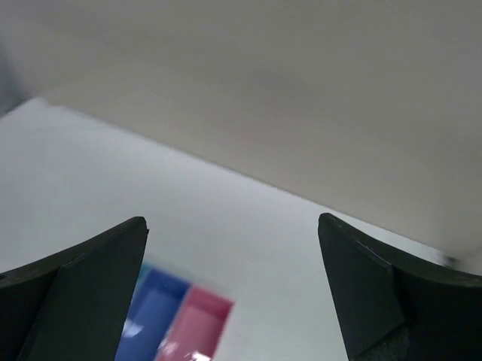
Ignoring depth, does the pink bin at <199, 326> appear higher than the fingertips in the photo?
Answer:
No.
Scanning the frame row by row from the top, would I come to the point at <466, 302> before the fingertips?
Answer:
No.
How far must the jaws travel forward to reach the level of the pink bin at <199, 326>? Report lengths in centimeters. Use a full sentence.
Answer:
Ignoring sideways offset, the pink bin at <199, 326> is ahead of the fingertips along the gripper's pointing direction by 5.3 cm.
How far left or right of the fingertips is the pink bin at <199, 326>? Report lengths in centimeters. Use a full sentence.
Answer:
The off-center distance of the pink bin at <199, 326> from the gripper centerline is 6.6 cm to the left.
